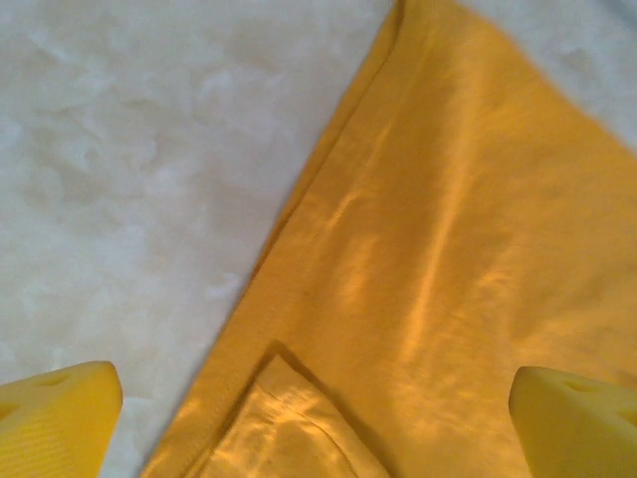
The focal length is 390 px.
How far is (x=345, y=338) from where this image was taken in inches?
7.78

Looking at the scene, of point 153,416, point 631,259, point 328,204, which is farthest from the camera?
point 631,259

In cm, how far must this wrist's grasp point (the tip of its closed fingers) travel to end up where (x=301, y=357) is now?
9.9

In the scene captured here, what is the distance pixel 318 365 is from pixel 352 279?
0.047 m

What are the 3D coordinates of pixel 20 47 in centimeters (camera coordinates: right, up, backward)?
(-13.6, 9.1, -18.0)

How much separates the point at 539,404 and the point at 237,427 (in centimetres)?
13.6

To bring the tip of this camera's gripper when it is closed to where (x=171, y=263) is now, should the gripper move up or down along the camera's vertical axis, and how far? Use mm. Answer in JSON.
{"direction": "up", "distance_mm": 24}

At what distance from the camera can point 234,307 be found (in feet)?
0.616

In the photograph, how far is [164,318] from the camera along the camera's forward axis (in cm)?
17.9

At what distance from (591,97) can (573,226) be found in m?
0.097

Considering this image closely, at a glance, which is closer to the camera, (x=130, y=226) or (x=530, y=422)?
(x=530, y=422)

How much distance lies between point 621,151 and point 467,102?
5.03 inches

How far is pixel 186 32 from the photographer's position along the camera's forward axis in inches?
7.95

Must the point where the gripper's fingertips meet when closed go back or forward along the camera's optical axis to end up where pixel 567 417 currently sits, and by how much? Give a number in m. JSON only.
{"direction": "back", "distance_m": 0.019}

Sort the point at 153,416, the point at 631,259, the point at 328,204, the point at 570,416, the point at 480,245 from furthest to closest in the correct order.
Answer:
the point at 631,259 > the point at 480,245 > the point at 328,204 > the point at 153,416 > the point at 570,416

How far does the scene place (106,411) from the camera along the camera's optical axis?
0.090 m

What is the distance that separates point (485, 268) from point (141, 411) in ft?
0.634

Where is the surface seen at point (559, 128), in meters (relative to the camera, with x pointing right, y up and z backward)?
(0.163, 0.075, -0.255)

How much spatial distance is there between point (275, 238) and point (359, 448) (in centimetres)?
11.1

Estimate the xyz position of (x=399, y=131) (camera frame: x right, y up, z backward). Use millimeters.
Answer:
(49, 62, -220)

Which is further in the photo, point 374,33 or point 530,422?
point 374,33

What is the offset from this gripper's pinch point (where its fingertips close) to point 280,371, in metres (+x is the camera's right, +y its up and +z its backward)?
(-0.016, -0.028, -0.093)

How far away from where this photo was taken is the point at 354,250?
20.6 cm

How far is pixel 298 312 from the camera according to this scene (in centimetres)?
19.3

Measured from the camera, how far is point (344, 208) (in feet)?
0.682

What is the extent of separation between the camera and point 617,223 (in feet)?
0.847
